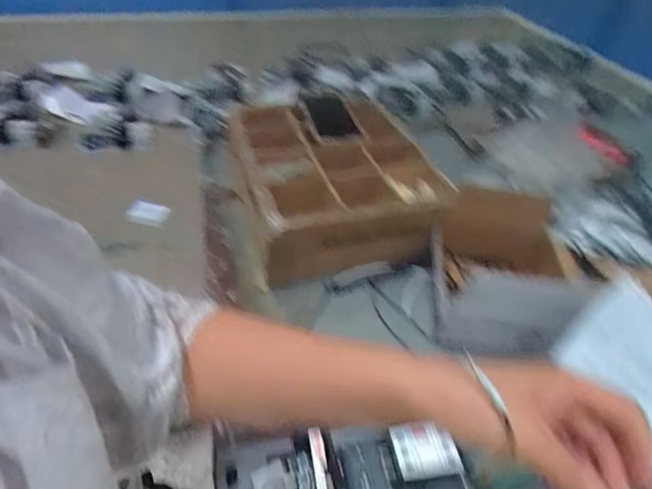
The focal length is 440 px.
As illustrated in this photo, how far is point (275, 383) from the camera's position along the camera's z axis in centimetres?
31.4

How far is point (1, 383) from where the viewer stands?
7.10 inches

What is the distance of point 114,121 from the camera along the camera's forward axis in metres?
2.055

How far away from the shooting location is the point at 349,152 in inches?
26.33

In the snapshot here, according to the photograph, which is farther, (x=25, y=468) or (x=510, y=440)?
(x=510, y=440)

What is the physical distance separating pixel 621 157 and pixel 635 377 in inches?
29.38

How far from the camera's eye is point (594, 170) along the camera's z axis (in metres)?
0.971

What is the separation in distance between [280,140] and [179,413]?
469 mm

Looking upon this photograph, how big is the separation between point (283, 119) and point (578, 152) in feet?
2.192

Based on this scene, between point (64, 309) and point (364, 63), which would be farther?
point (364, 63)

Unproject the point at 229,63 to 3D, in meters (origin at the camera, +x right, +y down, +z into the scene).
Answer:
(-0.541, -1.017, 2.468)

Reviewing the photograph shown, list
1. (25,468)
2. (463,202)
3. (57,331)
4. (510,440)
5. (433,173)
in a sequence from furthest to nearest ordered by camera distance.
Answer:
(433,173) → (463,202) → (510,440) → (57,331) → (25,468)

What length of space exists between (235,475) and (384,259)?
331mm

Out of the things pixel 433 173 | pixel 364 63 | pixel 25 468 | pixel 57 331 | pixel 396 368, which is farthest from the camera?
pixel 364 63

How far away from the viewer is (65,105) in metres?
2.214

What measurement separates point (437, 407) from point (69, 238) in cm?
24.1

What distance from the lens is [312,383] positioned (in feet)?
1.011

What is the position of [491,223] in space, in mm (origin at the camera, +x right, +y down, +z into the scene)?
(222, -28, 586)

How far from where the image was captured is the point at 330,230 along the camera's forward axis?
565mm

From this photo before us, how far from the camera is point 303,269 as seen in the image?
1.994 feet

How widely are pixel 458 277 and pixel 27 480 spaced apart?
538 mm

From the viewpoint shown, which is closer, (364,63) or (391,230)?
(391,230)

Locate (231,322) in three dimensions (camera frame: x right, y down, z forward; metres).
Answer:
(-0.072, 0.059, 0.331)
